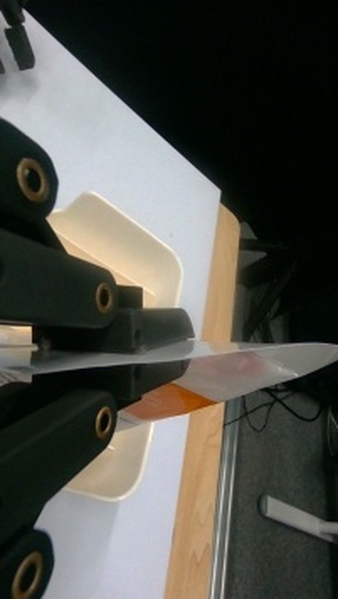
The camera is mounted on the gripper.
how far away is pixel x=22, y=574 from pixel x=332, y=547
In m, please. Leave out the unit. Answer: 1.920
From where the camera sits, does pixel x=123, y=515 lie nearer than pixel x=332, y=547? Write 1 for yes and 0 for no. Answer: 1
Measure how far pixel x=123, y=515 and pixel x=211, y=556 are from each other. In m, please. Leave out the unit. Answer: 0.146
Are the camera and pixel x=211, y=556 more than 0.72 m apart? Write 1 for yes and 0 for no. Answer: 0
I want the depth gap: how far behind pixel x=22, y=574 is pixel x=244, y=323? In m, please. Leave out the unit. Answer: 1.621
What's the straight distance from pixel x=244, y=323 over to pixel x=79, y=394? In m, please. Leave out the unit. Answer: 1.647
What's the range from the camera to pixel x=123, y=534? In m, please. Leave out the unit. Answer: 0.333
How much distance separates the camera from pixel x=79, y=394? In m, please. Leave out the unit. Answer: 0.071
